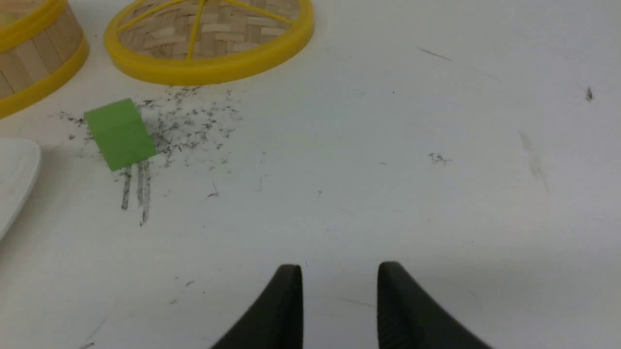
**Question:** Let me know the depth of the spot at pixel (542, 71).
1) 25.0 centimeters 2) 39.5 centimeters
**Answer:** 2)

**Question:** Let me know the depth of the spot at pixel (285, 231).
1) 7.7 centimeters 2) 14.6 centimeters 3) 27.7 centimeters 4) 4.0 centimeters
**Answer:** 3)

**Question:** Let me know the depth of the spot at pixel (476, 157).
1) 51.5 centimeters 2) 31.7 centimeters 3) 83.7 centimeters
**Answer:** 2)

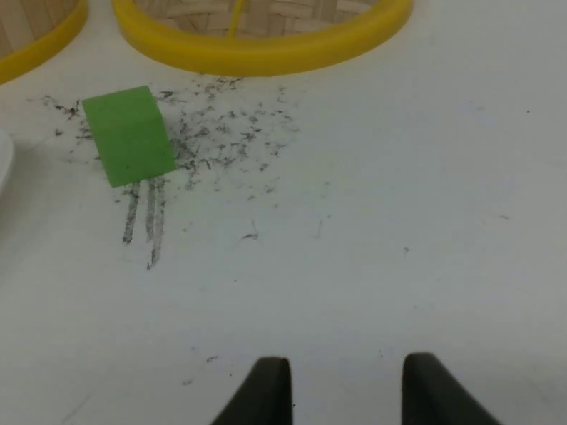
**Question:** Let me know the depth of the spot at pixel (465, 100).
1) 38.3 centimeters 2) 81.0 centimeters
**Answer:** 1)

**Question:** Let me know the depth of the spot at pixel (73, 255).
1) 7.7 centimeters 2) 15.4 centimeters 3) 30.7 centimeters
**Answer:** 3)

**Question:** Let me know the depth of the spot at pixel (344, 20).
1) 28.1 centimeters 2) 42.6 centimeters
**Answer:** 2)

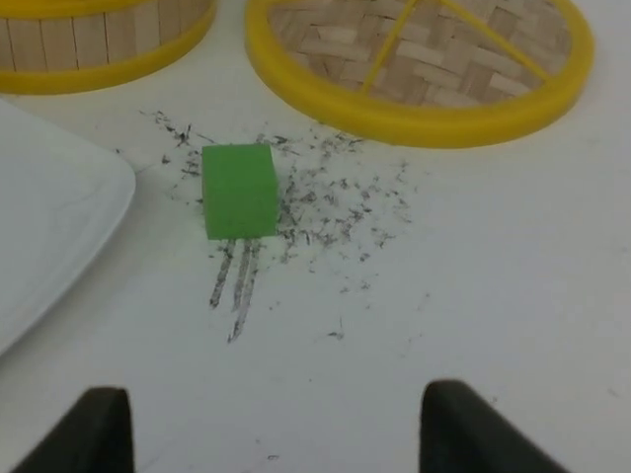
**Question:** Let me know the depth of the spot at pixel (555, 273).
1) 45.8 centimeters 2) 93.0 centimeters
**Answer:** 1)

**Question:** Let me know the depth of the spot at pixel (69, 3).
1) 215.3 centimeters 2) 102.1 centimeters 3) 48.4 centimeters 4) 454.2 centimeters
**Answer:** 3)

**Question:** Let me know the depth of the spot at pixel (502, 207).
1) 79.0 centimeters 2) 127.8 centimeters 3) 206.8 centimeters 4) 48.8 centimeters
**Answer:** 4)

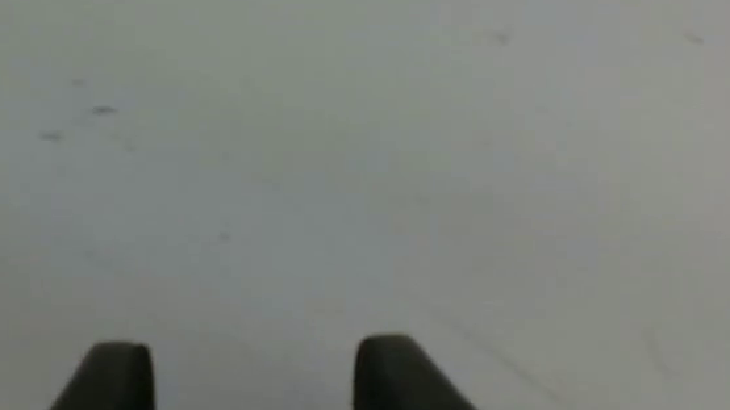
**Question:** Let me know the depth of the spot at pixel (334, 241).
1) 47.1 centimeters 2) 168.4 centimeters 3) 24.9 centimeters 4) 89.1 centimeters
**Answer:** 3)

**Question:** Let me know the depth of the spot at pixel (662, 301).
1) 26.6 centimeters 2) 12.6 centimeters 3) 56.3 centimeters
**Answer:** 1)

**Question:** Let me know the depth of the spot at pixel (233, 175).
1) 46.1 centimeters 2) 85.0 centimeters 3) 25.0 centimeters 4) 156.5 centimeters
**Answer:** 3)

